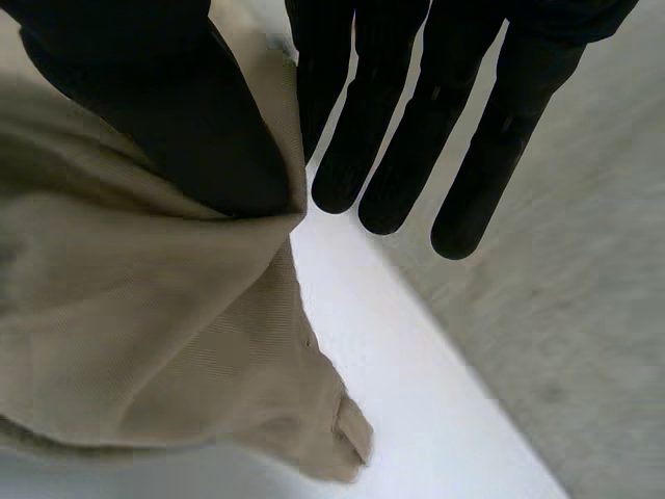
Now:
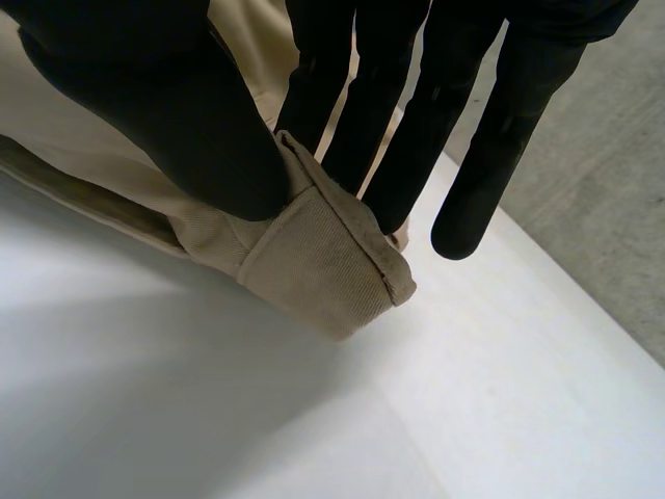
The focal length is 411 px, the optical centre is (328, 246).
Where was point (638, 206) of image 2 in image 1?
[519, 297]
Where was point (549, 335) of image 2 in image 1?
[378, 429]
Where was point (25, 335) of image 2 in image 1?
out of view
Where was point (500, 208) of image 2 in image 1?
[404, 288]
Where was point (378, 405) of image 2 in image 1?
out of view
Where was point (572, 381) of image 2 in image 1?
[378, 480]
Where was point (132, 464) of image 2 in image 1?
out of view
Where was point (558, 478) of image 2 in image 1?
out of view
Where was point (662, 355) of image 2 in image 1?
[537, 445]
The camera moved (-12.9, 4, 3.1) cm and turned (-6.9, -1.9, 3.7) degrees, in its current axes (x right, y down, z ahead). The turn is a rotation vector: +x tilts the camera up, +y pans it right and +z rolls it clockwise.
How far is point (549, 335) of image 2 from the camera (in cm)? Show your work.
Same point in image 1: (378, 429)
Lens distortion: small
With the camera's turn undone = (378, 429) rotated by (6.9, 1.9, -3.7) degrees = (399, 369)
Shift in x = 399 - 549 = -150 px
Pixels from centre = 399 - 328 = 71 px
Depth = (focal length · move right - pixels from centre · move ahead) / shift = (411 · (-12.9) - 71 · 3.1) / (-150) = (-5301.9 - 220.1) / (-150) = -5522 / (-150) = 36.8 cm
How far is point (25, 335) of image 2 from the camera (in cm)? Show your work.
Same point in image 1: out of view, so can't triangulate
Estimated depth ≈ 12.9 cm
